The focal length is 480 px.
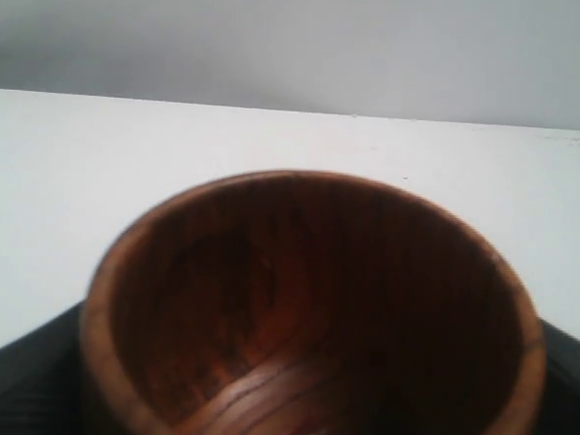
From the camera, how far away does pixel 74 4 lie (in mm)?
388

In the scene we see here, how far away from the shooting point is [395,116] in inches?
14.49

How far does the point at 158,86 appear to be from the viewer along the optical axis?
416mm

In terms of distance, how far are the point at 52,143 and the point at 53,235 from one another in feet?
0.336

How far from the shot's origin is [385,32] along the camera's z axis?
0.336 metres

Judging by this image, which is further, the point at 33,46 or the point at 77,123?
the point at 33,46

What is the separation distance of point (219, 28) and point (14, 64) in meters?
0.204

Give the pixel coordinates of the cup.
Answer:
[311, 306]

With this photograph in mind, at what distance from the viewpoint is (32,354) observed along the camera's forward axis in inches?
3.04

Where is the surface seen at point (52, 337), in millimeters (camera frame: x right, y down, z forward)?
(-40, 20, 83)

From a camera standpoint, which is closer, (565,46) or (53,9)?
(565,46)

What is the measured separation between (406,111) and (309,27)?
0.096 metres

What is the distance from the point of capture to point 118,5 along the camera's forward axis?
38.0 centimetres

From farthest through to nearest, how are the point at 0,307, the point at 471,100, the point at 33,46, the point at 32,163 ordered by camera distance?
the point at 33,46 → the point at 471,100 → the point at 32,163 → the point at 0,307

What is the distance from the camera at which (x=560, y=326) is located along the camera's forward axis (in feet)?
0.637

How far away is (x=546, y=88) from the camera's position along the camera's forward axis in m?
0.332

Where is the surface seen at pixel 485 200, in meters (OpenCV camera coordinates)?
(0.108, -0.009, 0.271)
